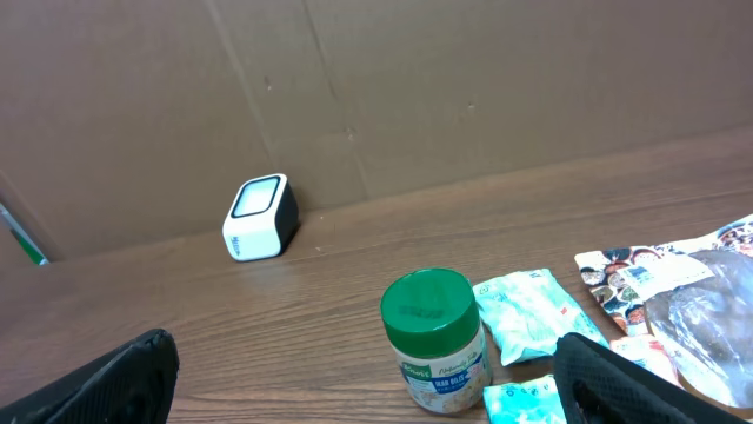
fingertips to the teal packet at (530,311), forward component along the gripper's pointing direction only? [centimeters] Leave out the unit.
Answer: 17.0
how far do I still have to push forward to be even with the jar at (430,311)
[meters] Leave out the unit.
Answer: 0.131
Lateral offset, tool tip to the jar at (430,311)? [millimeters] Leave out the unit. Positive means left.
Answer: -37
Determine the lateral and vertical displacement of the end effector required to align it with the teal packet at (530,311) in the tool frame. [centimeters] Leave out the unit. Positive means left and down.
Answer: (-12.3, 12.7)
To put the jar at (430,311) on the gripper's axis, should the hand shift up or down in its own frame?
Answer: down
